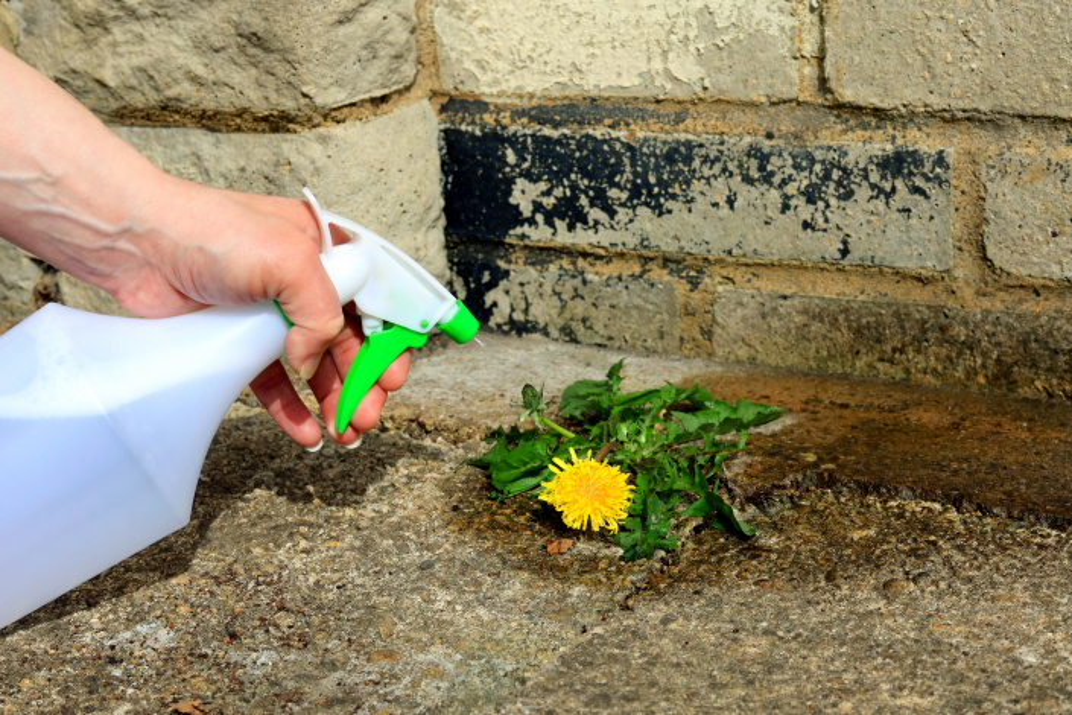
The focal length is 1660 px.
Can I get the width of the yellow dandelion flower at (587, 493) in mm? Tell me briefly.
About 34 millimetres across.
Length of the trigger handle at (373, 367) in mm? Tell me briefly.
around 46 millimetres
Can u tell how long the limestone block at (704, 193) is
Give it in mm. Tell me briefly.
I make the limestone block at (704, 193) about 240 millimetres.
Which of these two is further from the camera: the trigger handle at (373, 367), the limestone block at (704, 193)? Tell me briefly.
The more distant is the limestone block.
